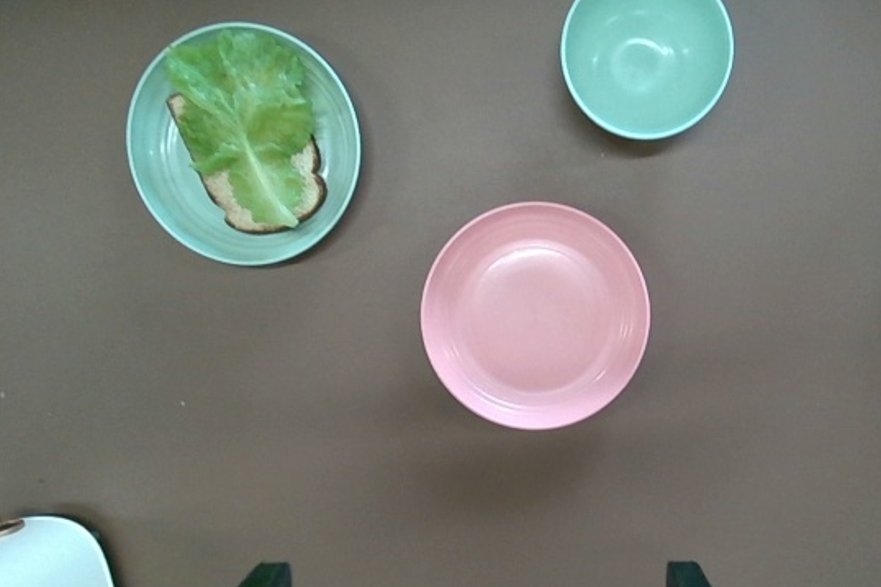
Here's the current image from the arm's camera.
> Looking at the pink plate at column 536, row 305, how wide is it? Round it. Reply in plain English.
I'd estimate 20 centimeters.
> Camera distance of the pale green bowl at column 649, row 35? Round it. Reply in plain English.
The pale green bowl at column 649, row 35 sits about 53 centimeters away.
